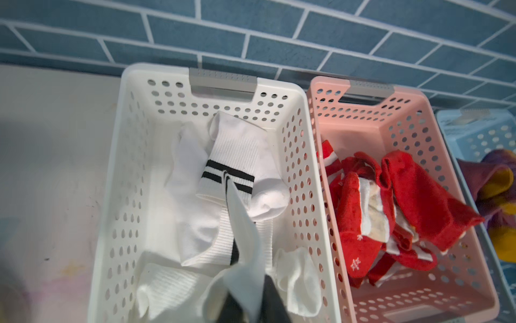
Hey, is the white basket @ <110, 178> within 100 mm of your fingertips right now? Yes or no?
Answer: No.
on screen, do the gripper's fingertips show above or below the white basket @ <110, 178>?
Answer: Below.
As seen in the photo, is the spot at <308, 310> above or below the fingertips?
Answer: Below.
